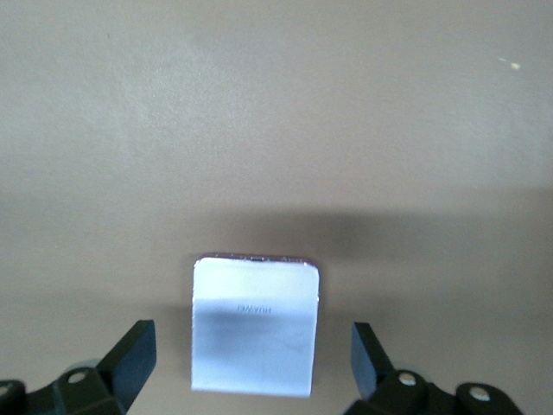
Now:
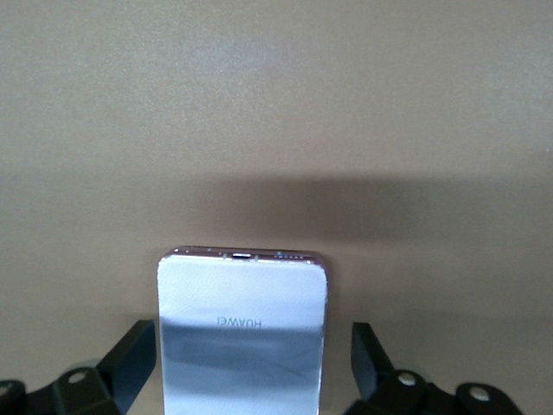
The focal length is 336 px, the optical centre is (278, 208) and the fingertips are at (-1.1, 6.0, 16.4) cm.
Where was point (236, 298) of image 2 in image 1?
[252, 291]
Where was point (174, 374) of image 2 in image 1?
[203, 349]
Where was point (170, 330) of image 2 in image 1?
[202, 315]
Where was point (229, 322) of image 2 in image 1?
[246, 308]
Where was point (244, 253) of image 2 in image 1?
[259, 257]
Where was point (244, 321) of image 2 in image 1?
[258, 308]
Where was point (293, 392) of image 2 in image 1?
[292, 366]
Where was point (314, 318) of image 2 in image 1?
[310, 306]
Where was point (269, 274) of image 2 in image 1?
[277, 273]
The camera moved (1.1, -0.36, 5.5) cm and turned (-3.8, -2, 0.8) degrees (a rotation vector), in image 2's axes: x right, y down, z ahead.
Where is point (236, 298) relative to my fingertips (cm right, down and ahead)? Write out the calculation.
Match in image 1: (252, 291)
Lens distortion: small
With the camera's turn undone = (252, 291) rotated by (3.8, 2, -0.8) degrees = (265, 268)
Disparity in y = 268 - 298 = -30 px
Pixels from centre = 268 - 208 = 60 px
Depth = (focal length * move down - pixels from centre * move ahead) / disparity = (336 * (-0.36) - 60 * 5.5) / (-30) = (-120.96 - 330) / (-30) = -450.96 / (-30) = 15.0 cm
Right of the camera = (x - centre x) * depth / focal length = (236 - 278) * 15.0 / 336 = -1.9 cm
Down from the camera = (y - centre y) * depth / focal length = (298 - 208) * 15.0 / 336 = 4.0 cm
From the fingertips = (right, down, depth) - fingertips = (-1.9, 4.0, 15.0) - (-1.1, 6.0, 16.4) = (-0.8, -2.0, -1.4) cm
Between the fingers? no
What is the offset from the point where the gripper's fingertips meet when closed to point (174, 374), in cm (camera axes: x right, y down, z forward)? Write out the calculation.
Match in image 1: (203, 349)
Lens distortion: small
With the camera's turn undone = (203, 349) rotated by (3.8, 2, -0.8) degrees = (219, 324)
Disparity in y = 324 - 374 = -50 px
Pixels from centre = 324 - 208 = 116 px
Depth = (focal length * move down - pixels from centre * move ahead) / disparity = (336 * (-0.36) - 116 * 5.5) / (-50) = (-120.96 - 638) / (-50) = -758.96 / (-50) = 15.2 cm
Right of the camera = (x - centre x) * depth / focal length = (174 - 278) * 15.2 / 336 = -4.7 cm
Down from the camera = (y - centre y) * depth / focal length = (374 - 208) * 15.2 / 336 = 7.5 cm
From the fingertips = (right, down, depth) - fingertips = (-4.7, 7.5, 15.2) - (-1.1, 6.0, 16.4) = (-3.6, 1.5, -1.2) cm
Between the fingers? maybe
